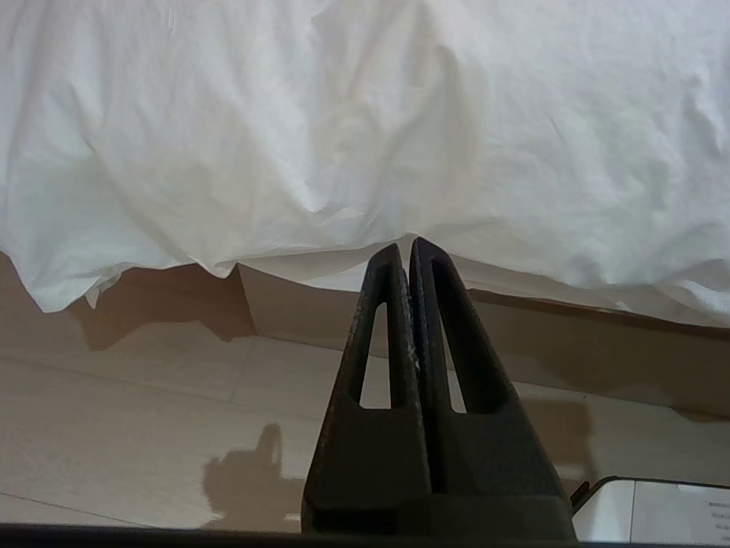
Q1. the spot at <687, 53> vs the spot at <150, 231>, which is further away
[A] the spot at <687, 53> [B] the spot at <150, 231>
A1. B

Q2. Of the two, the spot at <300, 289> and the spot at <267, 139>, which one is farther back?
[A] the spot at <267, 139> [B] the spot at <300, 289>
A2. B

Q3. need distance the spot at <301, 226> to the spot at <560, 43>
[A] 15 inches [B] 9 inches [C] 24 inches [D] 38 inches
A3. B

Q4. Work out how far the spot at <560, 43> is from the camera's viewpoint.
[A] 47 inches [B] 25 inches [C] 88 inches [D] 14 inches
A4. D

Q5. Any idea how far the spot at <150, 231> is from the spot at <267, 139>?
[A] 4 inches [B] 2 inches [C] 8 inches
A5. C

Q6. How much is the distance from the spot at <300, 289> to the spot at <563, 326>?
[A] 15 inches [B] 26 inches [C] 8 inches
A6. A

Q7. Hey, which is nearer the camera, the spot at <301, 226> or the spot at <563, 326>?
[A] the spot at <563, 326> [B] the spot at <301, 226>
A7. B

